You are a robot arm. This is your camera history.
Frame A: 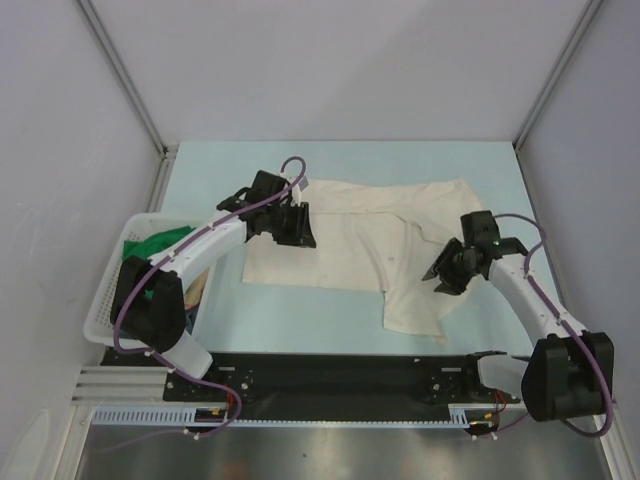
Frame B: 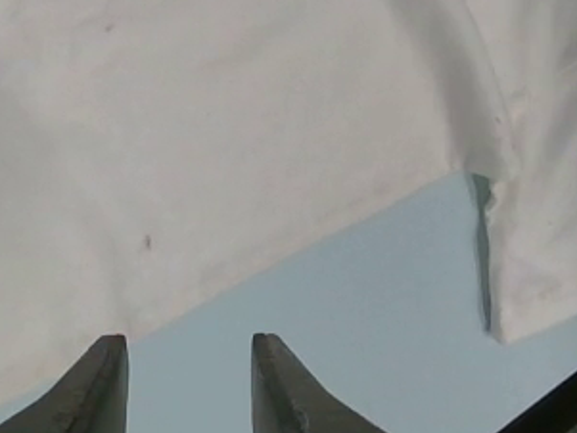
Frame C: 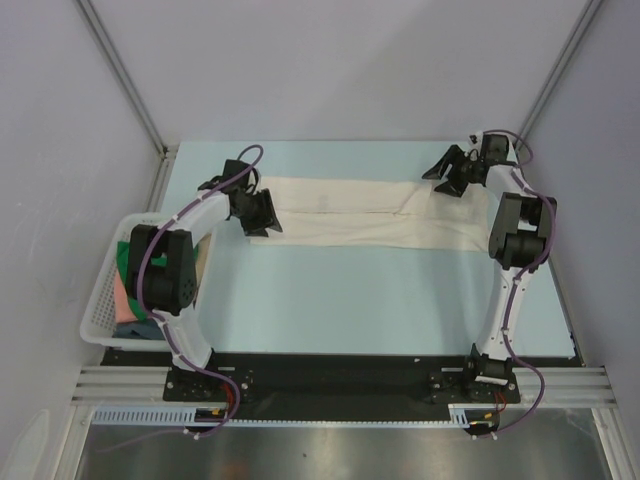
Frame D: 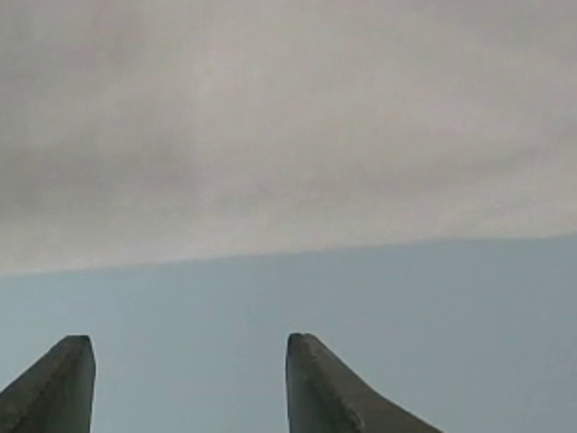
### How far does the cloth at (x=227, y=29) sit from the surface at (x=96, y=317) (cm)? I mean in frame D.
8.2 cm

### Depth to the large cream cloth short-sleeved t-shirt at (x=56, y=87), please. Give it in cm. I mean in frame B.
23.4 cm

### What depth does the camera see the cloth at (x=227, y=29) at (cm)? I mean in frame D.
17.7 cm

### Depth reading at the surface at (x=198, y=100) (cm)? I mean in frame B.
26.4 cm

